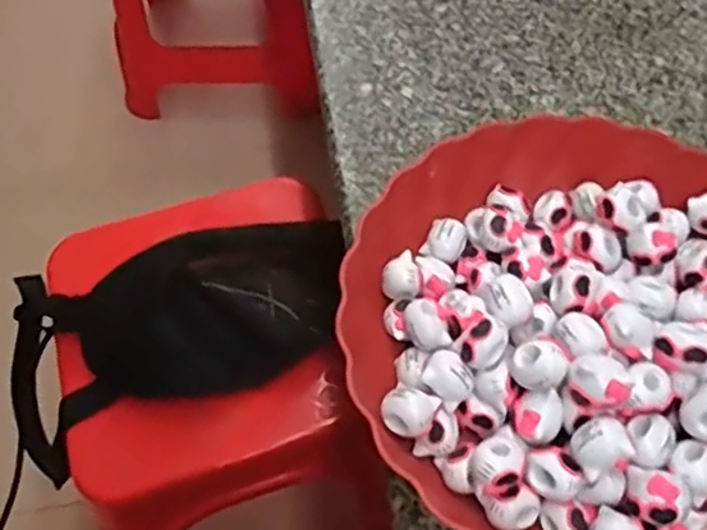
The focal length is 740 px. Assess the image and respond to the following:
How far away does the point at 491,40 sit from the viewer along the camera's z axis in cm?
52.8

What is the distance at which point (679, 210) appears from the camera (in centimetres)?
41.3

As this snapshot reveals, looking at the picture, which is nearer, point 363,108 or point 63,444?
point 363,108

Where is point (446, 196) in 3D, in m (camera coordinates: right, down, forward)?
(0.054, -0.040, 0.424)

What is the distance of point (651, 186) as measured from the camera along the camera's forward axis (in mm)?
421

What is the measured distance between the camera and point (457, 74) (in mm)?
511

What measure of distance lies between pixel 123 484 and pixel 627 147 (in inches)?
19.43

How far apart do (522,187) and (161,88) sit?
49.06 inches

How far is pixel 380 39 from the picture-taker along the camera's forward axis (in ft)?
1.741

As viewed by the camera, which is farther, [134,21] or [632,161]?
[134,21]

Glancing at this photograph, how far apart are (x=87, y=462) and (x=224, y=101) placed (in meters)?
1.048

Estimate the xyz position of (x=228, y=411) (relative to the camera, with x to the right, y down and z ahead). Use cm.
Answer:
(-11.4, 13.2, 68.6)

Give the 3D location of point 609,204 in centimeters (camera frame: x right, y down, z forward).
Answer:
(13.3, -3.2, 38.2)

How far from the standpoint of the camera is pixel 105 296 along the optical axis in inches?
26.70

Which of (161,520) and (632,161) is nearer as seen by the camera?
(632,161)

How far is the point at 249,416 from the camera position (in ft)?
2.247

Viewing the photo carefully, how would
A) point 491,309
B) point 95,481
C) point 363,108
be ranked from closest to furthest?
1. point 491,309
2. point 363,108
3. point 95,481

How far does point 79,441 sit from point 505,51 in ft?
1.572

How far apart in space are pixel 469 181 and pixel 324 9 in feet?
0.682

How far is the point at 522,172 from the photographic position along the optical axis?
1.427 ft

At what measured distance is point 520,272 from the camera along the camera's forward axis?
1.227 feet

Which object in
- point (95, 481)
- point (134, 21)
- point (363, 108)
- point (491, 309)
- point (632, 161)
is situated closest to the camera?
point (491, 309)

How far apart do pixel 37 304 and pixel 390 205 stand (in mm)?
455
